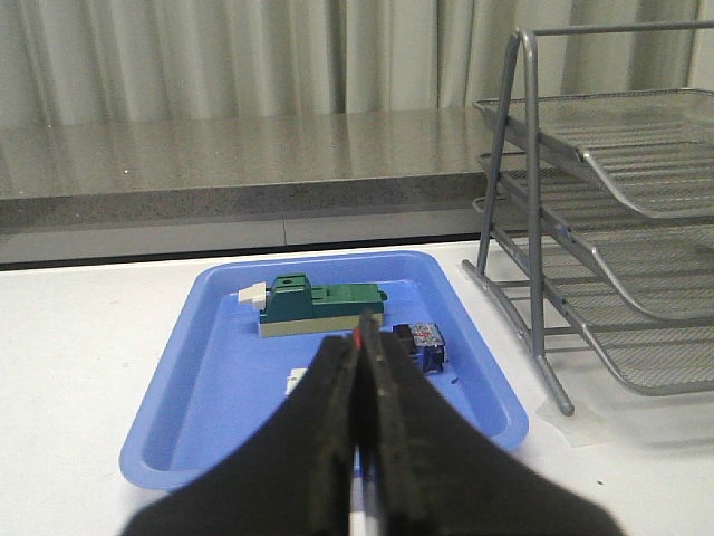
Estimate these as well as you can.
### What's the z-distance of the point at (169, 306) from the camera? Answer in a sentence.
The camera sees the point at (169, 306) at a depth of 60.2 centimeters.

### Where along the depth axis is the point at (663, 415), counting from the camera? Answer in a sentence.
The point at (663, 415) sits 40.6 centimeters from the camera.

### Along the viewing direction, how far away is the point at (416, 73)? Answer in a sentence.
The depth of the point at (416, 73) is 130.7 centimeters.

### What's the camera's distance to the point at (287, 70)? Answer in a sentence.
Measured from the camera, the point at (287, 70) is 131.3 centimeters away.

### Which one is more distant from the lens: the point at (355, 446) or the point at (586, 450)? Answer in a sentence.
Measured from the camera, the farther of the point at (355, 446) and the point at (586, 450) is the point at (586, 450).

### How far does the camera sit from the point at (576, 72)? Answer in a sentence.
Along the camera's viewing axis, the point at (576, 72) is 137.7 centimeters out.

